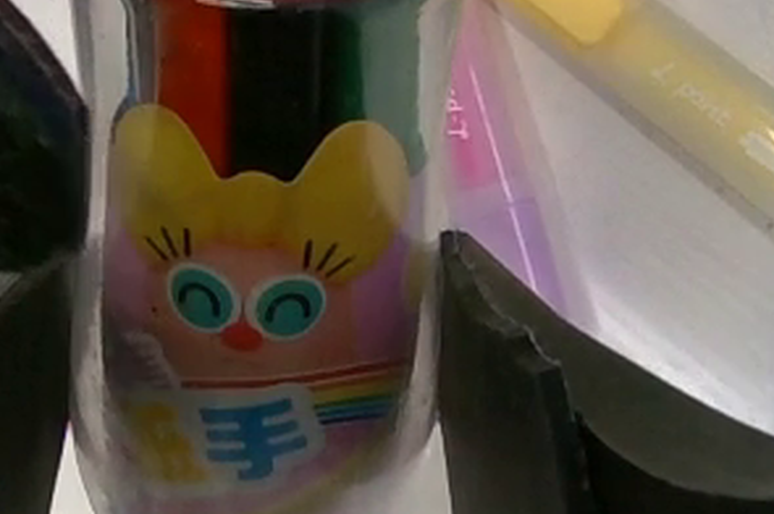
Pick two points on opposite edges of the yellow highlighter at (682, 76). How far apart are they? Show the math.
Actual span: about 2.5 cm
Edges: (644, 125), (709, 43)
Span in the image = sqrt((709 - 644)^2 + (125 - 43)^2) = 105 px
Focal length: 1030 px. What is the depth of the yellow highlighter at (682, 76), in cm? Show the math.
Depth = focal length * actual span / span in the image = 1030 * 2.5 / 105 = 24.5 cm
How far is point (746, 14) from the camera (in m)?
0.247
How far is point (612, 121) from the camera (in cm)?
26.1
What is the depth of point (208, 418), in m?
0.116
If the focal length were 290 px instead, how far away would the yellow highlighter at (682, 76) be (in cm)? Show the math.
Depth = focal length * actual span / span in the image = 290 * 2.5 / 105 = 6.9 cm
